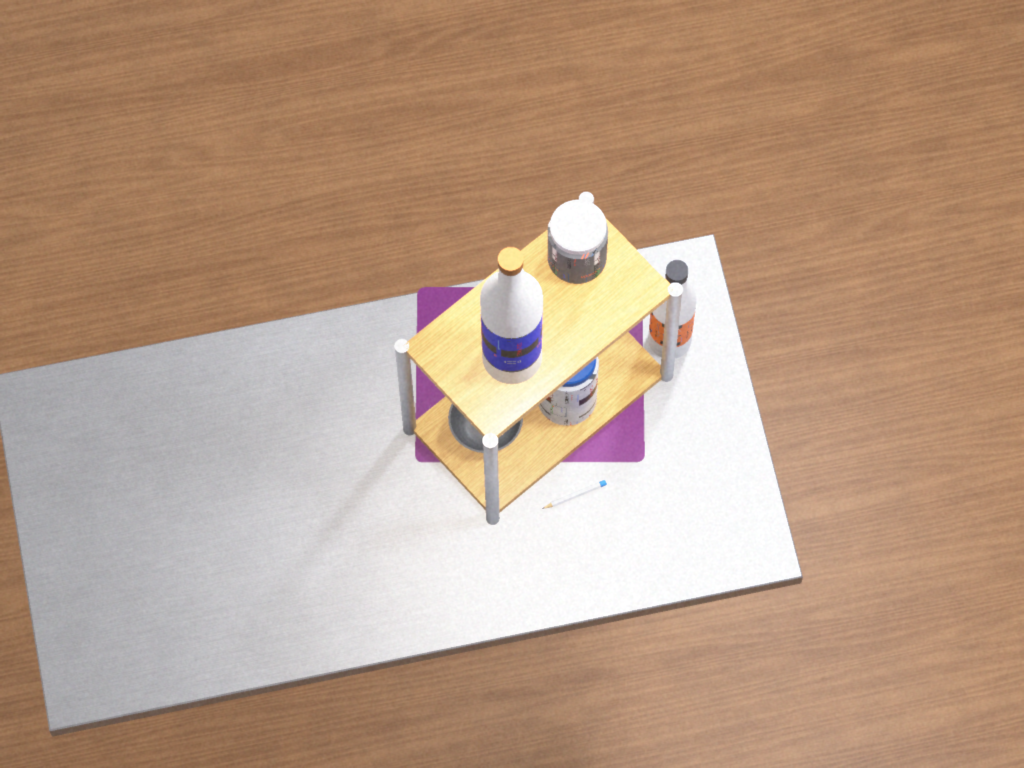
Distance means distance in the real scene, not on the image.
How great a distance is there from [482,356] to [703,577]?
0.465 m

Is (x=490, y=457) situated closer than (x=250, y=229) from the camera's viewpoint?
Yes

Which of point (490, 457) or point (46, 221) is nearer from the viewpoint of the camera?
point (490, 457)

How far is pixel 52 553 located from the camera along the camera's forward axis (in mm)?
4265

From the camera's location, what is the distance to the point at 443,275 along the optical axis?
538.6cm

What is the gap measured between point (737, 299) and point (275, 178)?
815 millimetres

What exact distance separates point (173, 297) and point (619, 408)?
128.2cm

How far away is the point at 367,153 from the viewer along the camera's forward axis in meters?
5.473

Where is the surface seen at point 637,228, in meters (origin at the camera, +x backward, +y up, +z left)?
(-5.417, 0.264, -0.213)

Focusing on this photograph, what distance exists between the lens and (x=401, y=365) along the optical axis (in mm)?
4097

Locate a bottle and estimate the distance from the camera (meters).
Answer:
(511,321), 3.861 meters

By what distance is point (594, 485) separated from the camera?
14.073 ft

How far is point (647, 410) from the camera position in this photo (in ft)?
14.232

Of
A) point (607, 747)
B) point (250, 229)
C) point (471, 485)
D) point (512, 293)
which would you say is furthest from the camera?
point (250, 229)

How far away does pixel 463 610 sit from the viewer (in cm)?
423.2

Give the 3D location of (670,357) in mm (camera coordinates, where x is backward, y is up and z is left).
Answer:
(-4274, 35, -212)

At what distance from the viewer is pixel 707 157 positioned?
5.467 m

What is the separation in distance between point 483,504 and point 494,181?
4.207 ft
